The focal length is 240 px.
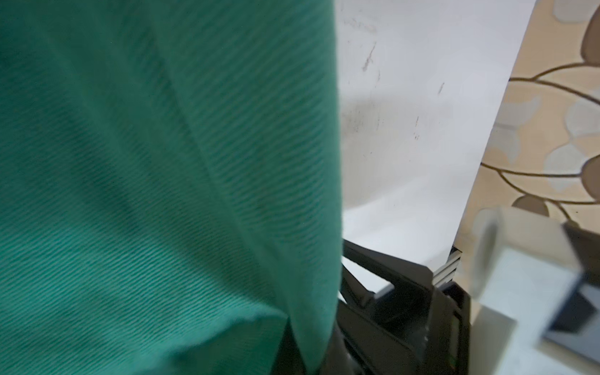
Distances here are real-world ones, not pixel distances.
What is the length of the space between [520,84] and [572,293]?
43.5 cm

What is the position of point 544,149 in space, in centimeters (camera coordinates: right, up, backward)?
(38.4, 5.6, -35.7)

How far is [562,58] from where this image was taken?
32.1 cm

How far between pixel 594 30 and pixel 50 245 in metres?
0.554

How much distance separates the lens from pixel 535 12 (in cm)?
33.2

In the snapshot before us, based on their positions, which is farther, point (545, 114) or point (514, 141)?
point (514, 141)

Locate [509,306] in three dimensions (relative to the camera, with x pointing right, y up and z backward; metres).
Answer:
(0.073, -0.039, -0.081)

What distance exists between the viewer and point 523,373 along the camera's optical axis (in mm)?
94

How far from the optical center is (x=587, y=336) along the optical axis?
0.082m

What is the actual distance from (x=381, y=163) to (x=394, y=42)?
102 millimetres

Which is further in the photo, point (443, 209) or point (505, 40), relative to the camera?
point (443, 209)

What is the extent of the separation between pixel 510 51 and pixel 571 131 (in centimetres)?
15.4

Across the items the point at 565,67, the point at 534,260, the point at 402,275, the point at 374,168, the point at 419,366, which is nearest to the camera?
the point at 534,260

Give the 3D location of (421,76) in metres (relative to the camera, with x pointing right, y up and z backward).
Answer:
(0.118, 0.101, -0.226)

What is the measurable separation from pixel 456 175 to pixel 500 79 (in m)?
0.132

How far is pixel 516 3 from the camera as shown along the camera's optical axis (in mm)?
265

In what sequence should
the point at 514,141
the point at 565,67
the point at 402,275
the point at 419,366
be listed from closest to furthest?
the point at 419,366 → the point at 402,275 → the point at 565,67 → the point at 514,141

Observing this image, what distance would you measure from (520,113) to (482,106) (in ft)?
0.423

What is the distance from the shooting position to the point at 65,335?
0.296 feet

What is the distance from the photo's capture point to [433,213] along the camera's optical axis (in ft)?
1.144

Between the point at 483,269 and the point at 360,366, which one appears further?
the point at 360,366

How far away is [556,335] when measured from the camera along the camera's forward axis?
85 mm

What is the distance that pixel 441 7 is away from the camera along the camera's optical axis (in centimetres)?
20.7
